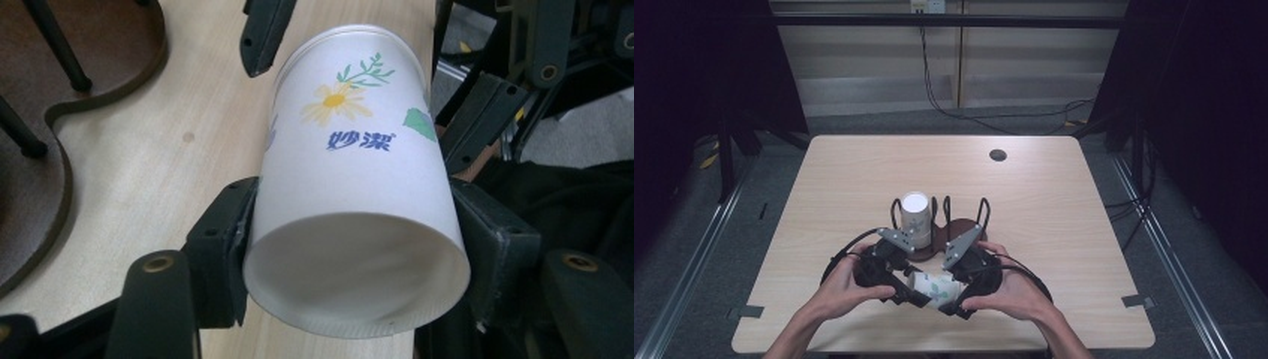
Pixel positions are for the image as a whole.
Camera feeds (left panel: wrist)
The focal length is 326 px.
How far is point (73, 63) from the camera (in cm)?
13.8
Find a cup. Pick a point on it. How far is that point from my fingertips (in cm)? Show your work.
Where the fingertips would meet: at (344, 201), depth ≈ 11.4 cm
Cup: at (356, 186), depth ≈ 6.2 cm
Ahead = object depth − fingertip depth = 6.2 − 11.4 = -5.2 cm
Right of the fingertips ≈ -0.2 cm
Down from the fingertips ≈ -0.6 cm
Distance = √(ahead² + right² + down²) = √((-5.2)² + (-0.2)² + (-0.6)²) = 5.2 cm
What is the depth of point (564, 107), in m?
1.224
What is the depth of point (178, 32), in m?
0.197
